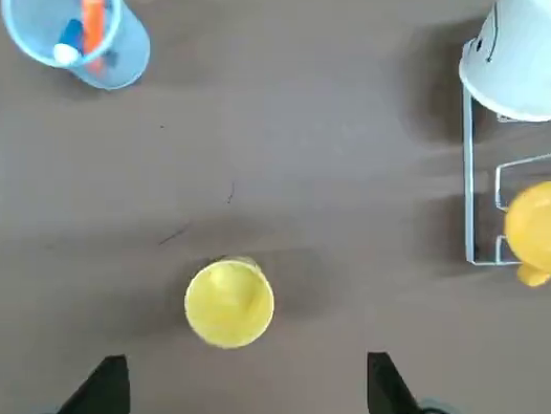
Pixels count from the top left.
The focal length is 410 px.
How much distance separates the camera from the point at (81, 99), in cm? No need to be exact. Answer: 41
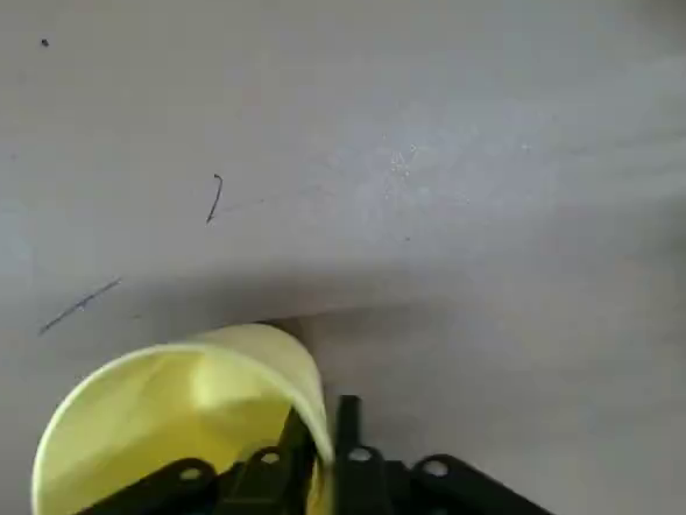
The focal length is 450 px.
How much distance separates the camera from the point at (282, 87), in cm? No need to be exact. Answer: 19
